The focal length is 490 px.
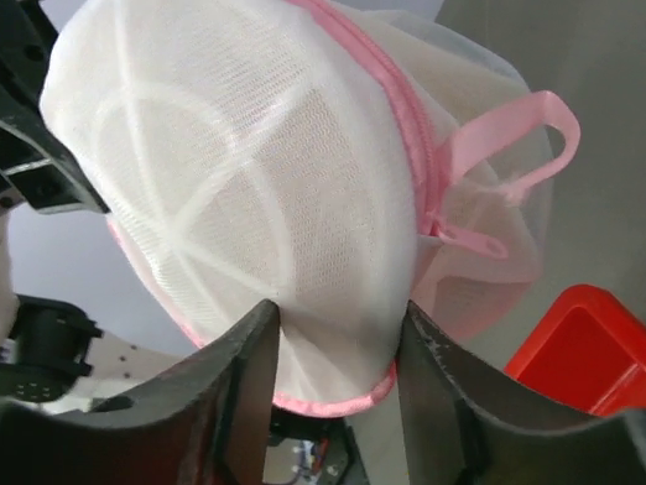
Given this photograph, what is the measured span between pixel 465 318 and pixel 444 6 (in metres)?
0.661

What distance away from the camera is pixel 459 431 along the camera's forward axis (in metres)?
0.067

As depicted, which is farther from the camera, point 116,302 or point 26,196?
point 116,302

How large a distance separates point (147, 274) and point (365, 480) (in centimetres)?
49.3

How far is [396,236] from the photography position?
0.399 ft

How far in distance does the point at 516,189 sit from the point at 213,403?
0.118m

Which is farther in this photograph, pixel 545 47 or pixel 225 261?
pixel 545 47

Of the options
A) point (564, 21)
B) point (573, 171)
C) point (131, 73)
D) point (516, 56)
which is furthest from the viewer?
point (516, 56)

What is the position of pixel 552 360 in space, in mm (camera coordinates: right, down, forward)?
(144, 74, 295)

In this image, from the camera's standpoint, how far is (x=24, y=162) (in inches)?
9.09

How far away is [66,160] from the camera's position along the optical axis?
0.639 ft

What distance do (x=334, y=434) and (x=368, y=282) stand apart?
58.8 cm

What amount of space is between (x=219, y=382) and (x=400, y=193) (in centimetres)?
6.2

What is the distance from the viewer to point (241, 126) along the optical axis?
5.03 inches

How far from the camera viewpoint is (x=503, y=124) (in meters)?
0.140

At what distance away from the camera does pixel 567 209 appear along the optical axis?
39.4 centimetres

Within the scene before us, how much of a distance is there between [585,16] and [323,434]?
1.955 feet

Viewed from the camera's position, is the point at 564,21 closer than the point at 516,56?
Yes

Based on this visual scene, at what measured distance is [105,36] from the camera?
0.144 m

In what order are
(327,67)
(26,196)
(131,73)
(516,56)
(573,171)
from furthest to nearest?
(516,56) → (573,171) → (26,196) → (131,73) → (327,67)

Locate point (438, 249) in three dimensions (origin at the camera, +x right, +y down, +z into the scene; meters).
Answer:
(0.033, 0.002, 0.136)

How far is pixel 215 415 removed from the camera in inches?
2.82

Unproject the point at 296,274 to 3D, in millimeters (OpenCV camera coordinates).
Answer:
(-7, 9, 138)
